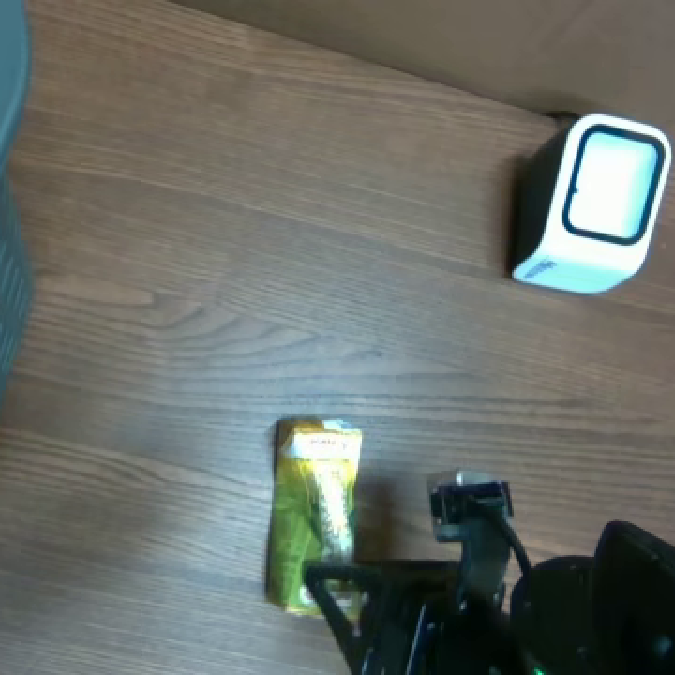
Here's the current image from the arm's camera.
How much further along its pointing direction must the tool tip go to reach the level of the green packet @ [312, 535], in centimeters? No need to be exact. Digits only. -> 25
Before grasping the green packet @ [312, 535], does the gripper need to go left? (yes/no) -> no
